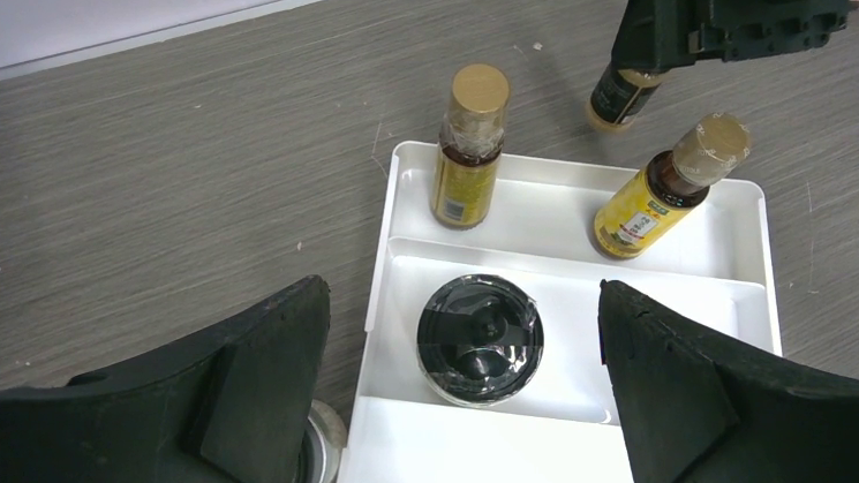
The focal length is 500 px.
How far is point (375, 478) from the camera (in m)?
0.314
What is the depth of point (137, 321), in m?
0.336
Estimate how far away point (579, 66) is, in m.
0.433
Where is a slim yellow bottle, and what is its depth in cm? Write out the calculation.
Location: (667, 189)
Opposite edges: (650, 162), (691, 209)
Apparent size = sqrt((691 - 650)^2 + (209 - 162)^2) = 62 px
True size: about 3.5 cm
Distance from the camera = focal length * true size / apparent size = 500 * 3.5 / 62 = 28.2 cm
